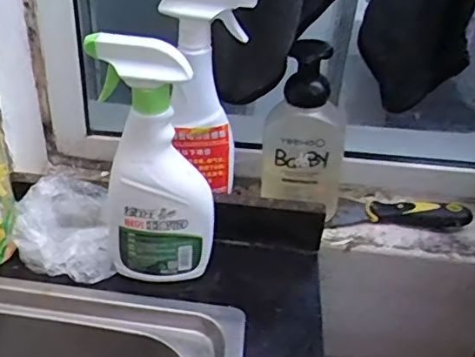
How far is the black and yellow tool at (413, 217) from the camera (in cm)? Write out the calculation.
Opposite edges: (365, 213), (473, 218)
Physical span across the line of sight ≈ 12.3 cm
Apparent span = √((473 - 365)² + (218 - 213)²) = 108 px
Focal length ≈ 550 px
Depth = focal length × physical span / apparent span = 550 × 12.3 / 108 = 62.6 cm
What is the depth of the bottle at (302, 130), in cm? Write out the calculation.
Opposite edges: (314, 39), (297, 200)
Physical span across the line of sight ≈ 17.9 cm
Apparent span = √((314 - 297)² + (200 - 39)²) = 162 px
Depth = focal length × physical span / apparent span = 550 × 17.9 / 162 = 60.8 cm
